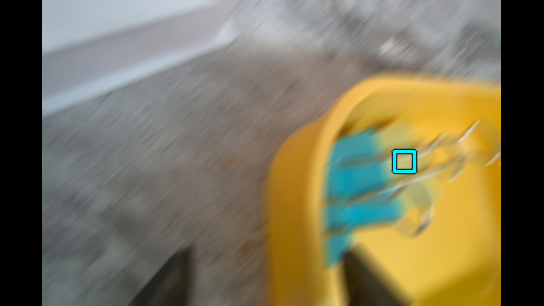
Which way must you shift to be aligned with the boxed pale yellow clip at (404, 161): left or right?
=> Right
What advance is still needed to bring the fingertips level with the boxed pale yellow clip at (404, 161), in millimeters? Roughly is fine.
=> 54 millimeters
